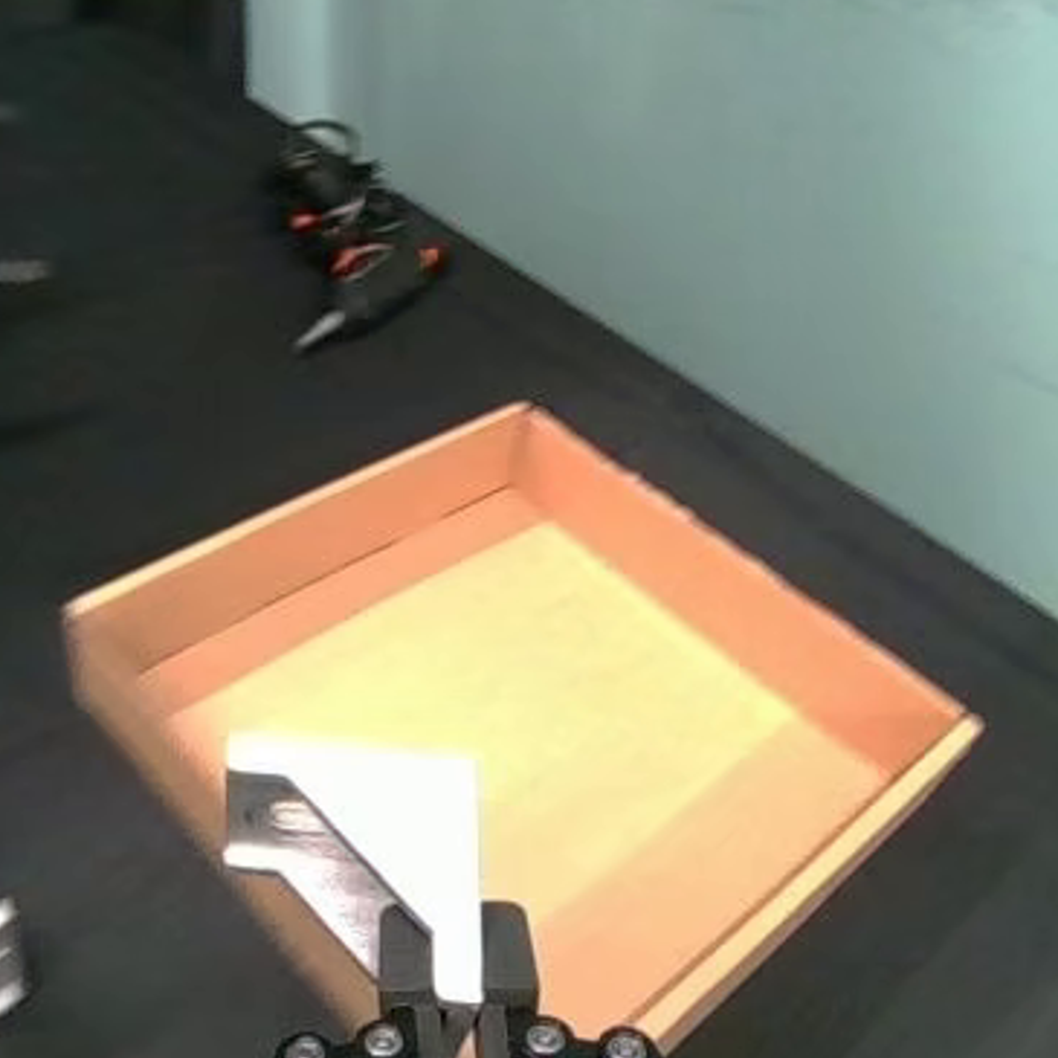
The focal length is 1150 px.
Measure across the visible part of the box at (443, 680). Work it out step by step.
Actual size ≈ 20.4 cm
Edge pixels: (231, 531), (793, 926)
Size in pixels = √((793 − 231)² + (926 − 531)²) = 687 px
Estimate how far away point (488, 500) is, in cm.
46.6
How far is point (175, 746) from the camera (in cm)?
32.0
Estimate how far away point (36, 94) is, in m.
0.736
